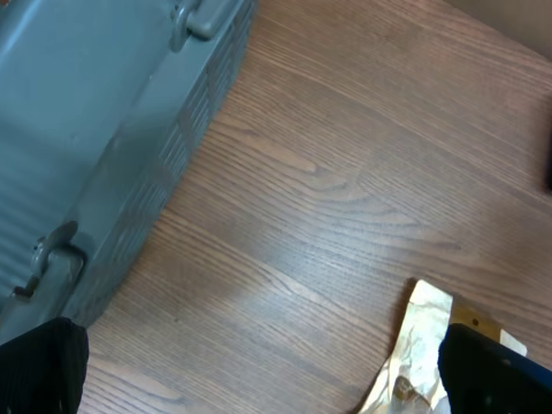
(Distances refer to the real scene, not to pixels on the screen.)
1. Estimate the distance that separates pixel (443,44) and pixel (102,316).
0.50 meters
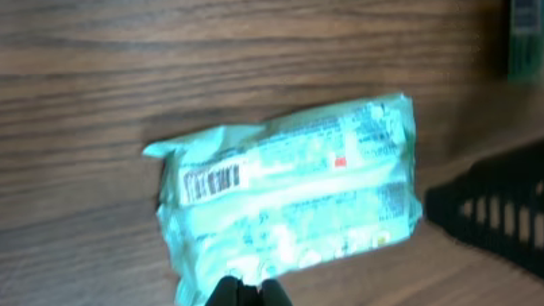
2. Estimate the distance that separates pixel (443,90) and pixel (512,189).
0.09 meters
